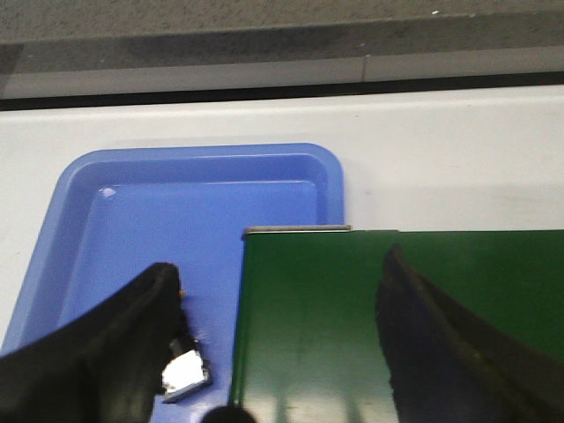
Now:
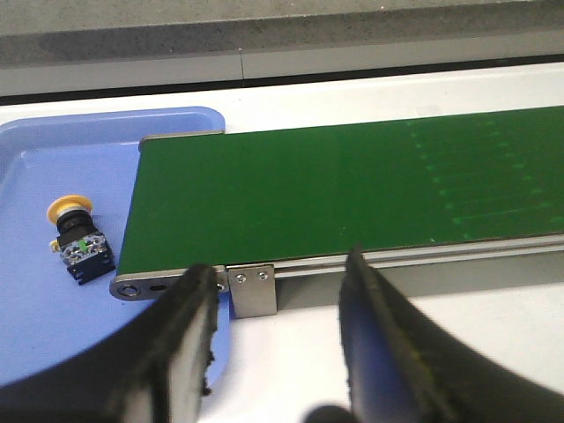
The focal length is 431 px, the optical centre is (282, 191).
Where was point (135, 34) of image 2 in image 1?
[231, 39]
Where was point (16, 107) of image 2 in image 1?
[91, 113]
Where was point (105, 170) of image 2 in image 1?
[196, 224]
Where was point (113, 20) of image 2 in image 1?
[203, 19]
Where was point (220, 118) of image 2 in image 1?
[336, 164]
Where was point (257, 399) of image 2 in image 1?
out of view
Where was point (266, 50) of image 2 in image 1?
[403, 55]
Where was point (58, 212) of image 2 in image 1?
hidden
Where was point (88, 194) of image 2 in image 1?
[179, 261]
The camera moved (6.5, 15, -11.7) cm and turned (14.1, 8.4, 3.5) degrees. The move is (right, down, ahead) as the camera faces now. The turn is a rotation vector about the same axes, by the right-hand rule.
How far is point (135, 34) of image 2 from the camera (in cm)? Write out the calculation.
Same point in image 1: (231, 39)
Lens distortion: small
Without the rotation = (231, 39) rotated by (-14.1, -8.4, -3.5) degrees = (164, 153)
Shift in y = 153 − 34 = 119 px
Pixels from centre = 153 − 191 = -38 px
Depth = (focal length × move down − pixels from centre × move ahead) / shift = (431 × 15 − (-38) × (-11.7)) / 119 = (6465 − 444.6) / 119 = 6020.4 / 119 = 50.6 cm
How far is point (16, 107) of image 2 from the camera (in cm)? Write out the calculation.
Same point in image 1: (91, 113)
Lens distortion: small
Without the rotation = (91, 113) rotated by (-14.1, -8.4, -3.5) degrees = (11, 233)
Shift in y = 233 − 107 = 126 px
Pixels from centre = 233 − 191 = 42 px
Depth = (focal length × move down − pixels from centre × move ahead) / shift = (431 × 15 − 42 × (-11.7)) / 126 = (6465 − (-491.4)) / 126 = 6956.4 / 126 = 55.2 cm
